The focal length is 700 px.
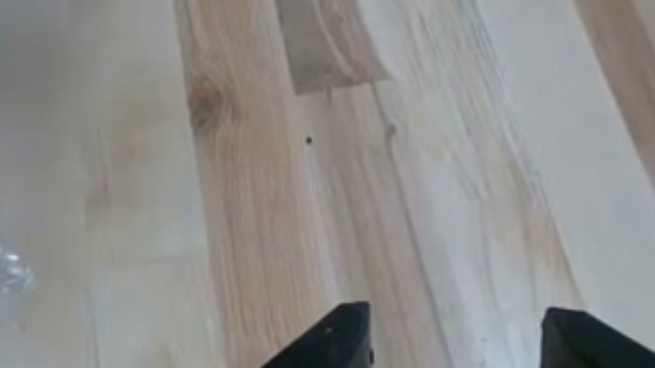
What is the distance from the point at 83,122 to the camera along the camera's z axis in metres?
0.294

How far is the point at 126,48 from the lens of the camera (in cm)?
31.0

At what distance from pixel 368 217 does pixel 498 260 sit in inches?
2.05

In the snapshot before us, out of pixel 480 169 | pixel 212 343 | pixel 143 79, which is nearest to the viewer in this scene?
pixel 212 343

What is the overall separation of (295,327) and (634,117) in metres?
0.164

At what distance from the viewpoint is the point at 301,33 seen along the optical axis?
0.310m

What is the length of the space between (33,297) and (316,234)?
104 mm

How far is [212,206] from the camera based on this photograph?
10.86 inches

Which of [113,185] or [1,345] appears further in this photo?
[113,185]

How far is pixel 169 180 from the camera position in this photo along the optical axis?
28.2 cm

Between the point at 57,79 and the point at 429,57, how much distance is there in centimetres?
15.6

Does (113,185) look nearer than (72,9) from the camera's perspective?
Yes

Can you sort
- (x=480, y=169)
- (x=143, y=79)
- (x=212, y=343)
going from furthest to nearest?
(x=143, y=79) > (x=480, y=169) > (x=212, y=343)

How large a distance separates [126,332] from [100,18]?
0.462 ft

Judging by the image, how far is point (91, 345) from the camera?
25.4cm

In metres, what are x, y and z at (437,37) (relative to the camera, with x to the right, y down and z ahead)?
(0.049, -0.064, 0.307)

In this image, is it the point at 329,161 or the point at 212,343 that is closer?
the point at 212,343

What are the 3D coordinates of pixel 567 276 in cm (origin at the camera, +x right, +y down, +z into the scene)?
(9.1, 3.5, 25.8)

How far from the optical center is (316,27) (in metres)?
0.312

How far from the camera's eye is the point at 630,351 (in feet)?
0.273

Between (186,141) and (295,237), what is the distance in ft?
0.198

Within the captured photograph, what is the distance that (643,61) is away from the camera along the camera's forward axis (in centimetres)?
29.8

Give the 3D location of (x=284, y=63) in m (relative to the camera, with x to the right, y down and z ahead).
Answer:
(-0.017, -0.051, 0.304)
